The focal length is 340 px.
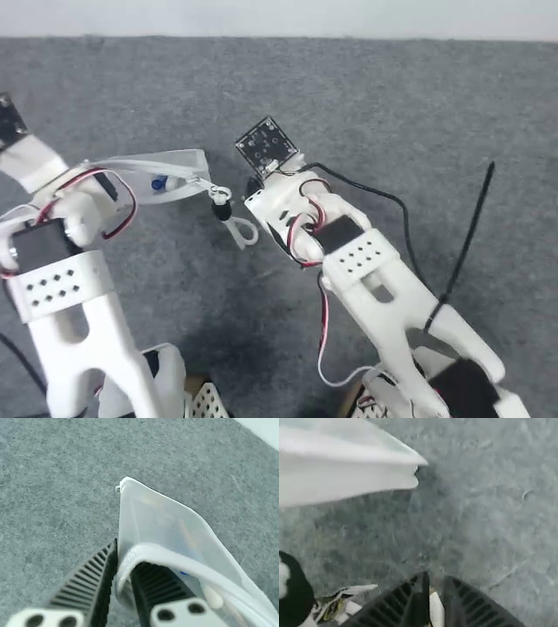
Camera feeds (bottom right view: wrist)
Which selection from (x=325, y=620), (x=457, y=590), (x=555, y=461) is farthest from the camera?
(x=555, y=461)

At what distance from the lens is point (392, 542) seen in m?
0.265

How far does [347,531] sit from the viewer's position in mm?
268

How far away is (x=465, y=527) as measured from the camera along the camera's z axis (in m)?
0.276

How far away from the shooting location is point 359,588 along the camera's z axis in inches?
9.52

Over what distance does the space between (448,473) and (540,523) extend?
9.1 cm

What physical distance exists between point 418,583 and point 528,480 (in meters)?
0.221

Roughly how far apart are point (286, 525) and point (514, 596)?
177mm

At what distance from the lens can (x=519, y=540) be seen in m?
0.274

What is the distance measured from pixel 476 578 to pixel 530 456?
141 millimetres

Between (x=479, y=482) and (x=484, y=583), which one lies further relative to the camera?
(x=479, y=482)

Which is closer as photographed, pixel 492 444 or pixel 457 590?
pixel 457 590

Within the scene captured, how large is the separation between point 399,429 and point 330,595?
0.168m

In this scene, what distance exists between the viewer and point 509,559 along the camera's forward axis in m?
0.264

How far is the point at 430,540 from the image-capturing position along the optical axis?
268 mm

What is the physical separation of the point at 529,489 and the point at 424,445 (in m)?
0.105

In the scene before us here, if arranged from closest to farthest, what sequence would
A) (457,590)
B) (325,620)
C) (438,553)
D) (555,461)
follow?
(457,590)
(325,620)
(438,553)
(555,461)

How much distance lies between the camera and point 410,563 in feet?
0.845

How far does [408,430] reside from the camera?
0.325 metres

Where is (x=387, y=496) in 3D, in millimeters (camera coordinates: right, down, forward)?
(-25, -22, 286)

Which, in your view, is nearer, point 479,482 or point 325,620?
point 325,620

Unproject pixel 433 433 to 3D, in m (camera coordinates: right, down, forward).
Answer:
(0.014, -0.085, 0.326)

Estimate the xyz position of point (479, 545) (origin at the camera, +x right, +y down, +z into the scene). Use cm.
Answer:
(4.9, 1.8, 26.9)
